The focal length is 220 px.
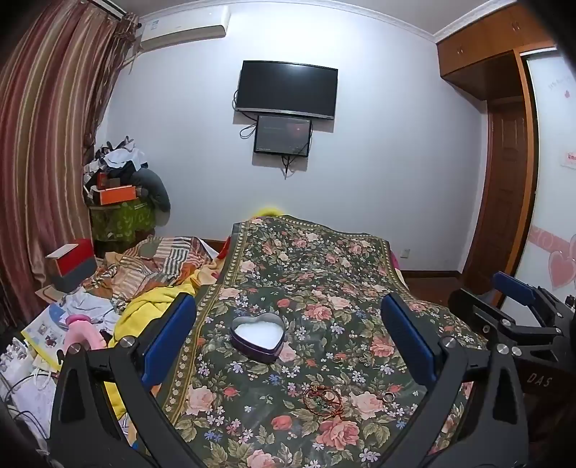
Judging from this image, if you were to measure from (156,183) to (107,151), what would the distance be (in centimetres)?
52.3

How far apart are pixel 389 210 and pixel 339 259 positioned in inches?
43.41

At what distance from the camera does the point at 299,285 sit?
22.78 inches

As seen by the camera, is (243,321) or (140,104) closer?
(243,321)

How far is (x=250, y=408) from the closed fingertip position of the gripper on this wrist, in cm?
23.2

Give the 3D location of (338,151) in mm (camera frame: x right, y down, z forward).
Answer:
(380, -612, 1577)

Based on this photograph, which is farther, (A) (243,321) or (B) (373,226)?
(B) (373,226)

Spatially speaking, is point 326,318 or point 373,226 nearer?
point 326,318

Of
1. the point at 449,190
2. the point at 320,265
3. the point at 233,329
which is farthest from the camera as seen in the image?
the point at 449,190

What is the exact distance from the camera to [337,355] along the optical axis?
359mm

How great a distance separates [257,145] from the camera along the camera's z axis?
4.874ft

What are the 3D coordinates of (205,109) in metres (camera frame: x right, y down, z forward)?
(-0.649, -0.953, 1.443)

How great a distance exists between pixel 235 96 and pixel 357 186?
1185 mm

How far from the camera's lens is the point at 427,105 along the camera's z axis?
1.451m

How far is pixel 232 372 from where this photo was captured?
28.3 cm

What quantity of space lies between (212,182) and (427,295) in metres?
2.073

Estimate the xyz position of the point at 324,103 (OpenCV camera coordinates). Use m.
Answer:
(0.262, -0.935, 1.405)

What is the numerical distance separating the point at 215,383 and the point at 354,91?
1880 mm

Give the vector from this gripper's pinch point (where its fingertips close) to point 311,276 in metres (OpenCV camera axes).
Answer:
(0.074, 0.107, 0.563)

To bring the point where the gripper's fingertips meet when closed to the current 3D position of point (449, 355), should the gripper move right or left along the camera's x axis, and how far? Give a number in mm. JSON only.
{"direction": "right", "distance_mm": 59}

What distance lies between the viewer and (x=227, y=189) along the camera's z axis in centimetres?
164.3

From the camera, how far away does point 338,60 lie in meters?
1.348

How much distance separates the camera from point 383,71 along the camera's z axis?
1369mm

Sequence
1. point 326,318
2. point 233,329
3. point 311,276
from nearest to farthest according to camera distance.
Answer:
point 233,329, point 326,318, point 311,276

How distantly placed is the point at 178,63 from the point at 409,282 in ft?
9.445

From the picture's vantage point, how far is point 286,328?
1.340 feet

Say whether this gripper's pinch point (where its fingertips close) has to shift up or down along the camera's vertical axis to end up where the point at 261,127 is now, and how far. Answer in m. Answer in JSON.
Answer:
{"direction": "up", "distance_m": 0.774}
